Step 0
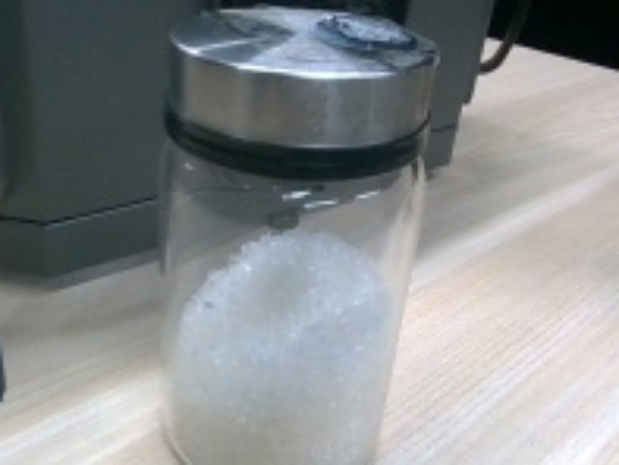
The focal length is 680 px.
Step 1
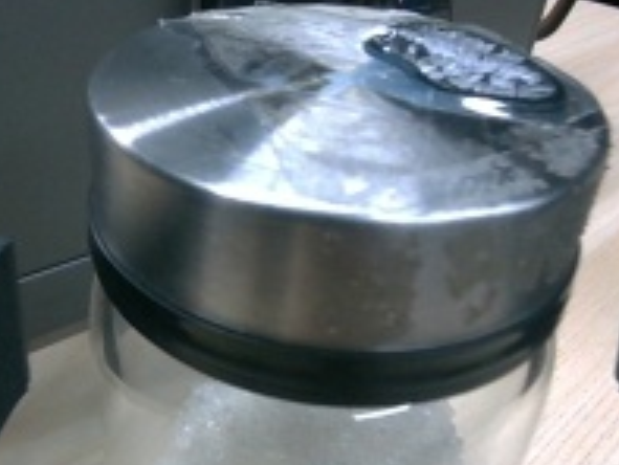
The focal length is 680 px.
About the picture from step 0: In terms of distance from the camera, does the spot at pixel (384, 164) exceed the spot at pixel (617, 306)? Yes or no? no
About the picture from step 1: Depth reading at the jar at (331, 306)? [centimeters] The z-distance from the camera to the jar at (331, 306) is 5.9 cm.
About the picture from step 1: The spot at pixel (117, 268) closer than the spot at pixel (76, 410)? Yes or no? yes
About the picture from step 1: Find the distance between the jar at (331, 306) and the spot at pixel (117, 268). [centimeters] The segment joining the jar at (331, 306) and the spot at pixel (117, 268) has a length of 2.3 cm.
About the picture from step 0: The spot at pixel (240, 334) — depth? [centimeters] The depth of the spot at pixel (240, 334) is 14.4 cm.
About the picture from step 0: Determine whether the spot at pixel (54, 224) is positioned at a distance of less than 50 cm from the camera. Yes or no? yes
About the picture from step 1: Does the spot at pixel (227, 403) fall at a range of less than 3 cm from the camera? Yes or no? no
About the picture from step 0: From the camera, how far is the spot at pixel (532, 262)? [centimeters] From where the picture was taken, the spot at pixel (532, 262) is about 28.2 cm away.
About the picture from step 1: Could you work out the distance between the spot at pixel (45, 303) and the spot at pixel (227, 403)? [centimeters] distance from the spot at pixel (45, 303) to the spot at pixel (227, 403) is roughly 11.4 cm
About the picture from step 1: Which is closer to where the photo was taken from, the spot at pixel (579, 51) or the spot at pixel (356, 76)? In the depth comparison of the spot at pixel (579, 51) and the spot at pixel (356, 76), the closer one is the spot at pixel (356, 76).
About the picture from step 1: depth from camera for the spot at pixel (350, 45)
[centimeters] The depth of the spot at pixel (350, 45) is 7.4 cm.
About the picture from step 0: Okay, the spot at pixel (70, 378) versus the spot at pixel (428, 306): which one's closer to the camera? Of the spot at pixel (428, 306) and the spot at pixel (70, 378), the one nearer the lens is the spot at pixel (70, 378).
